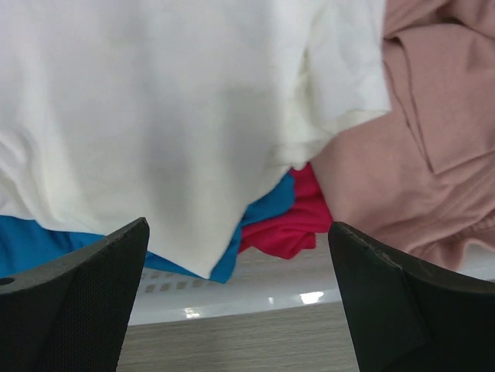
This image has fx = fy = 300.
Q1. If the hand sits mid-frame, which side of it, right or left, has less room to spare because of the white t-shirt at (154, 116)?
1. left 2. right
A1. 1.

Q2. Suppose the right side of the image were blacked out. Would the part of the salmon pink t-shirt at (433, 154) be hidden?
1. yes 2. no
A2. 1.

